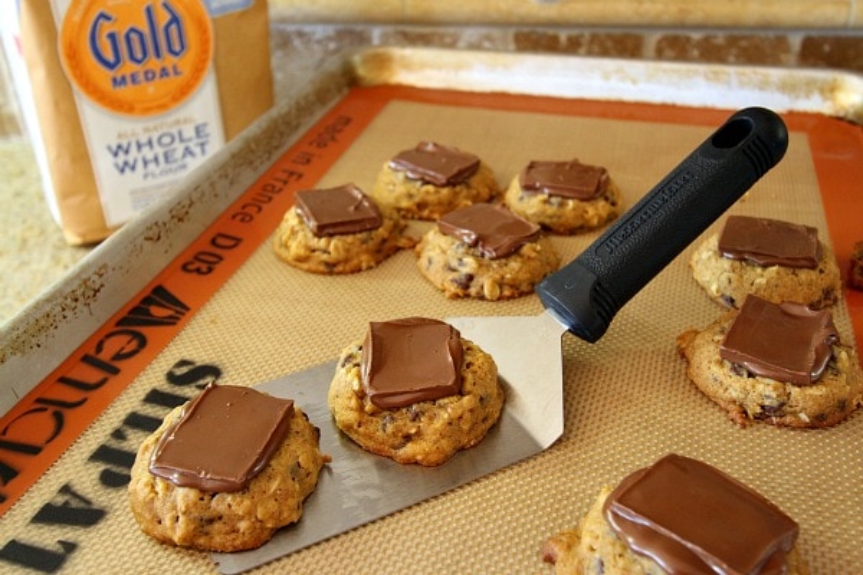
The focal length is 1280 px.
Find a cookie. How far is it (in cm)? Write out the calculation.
Pixel: (222, 486)
Edges: (131, 509), (318, 437)
Size in the image = sqrt((318 - 131)^2 + (509 - 437)^2) = 200 px
Physical size ≈ 6.2 cm
Depth = focal length * physical size / size in the image = 1280 * 6.2 / 200 = 39.7 cm
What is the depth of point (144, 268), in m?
0.51
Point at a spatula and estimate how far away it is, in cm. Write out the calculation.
Pixel: (623, 263)
Edges: (505, 381), (775, 114)
Size in the image = sqrt((775 - 505)^2 + (381 - 114)^2) = 380 px
Physical size ≈ 13.1 cm
Depth = focal length * physical size / size in the image = 1280 * 13.1 / 380 = 44.1 cm
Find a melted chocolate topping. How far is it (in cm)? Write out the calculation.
Pixel: (222, 439)
Edges: (153, 473), (292, 403)
Size in the image = sqrt((292 - 153)^2 + (473 - 403)^2) = 156 px
Physical size ≈ 4.9 cm
Depth = focal length * physical size / size in the image = 1280 * 4.9 / 156 = 40.2 cm
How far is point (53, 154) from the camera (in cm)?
55.3
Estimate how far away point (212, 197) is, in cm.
55.8
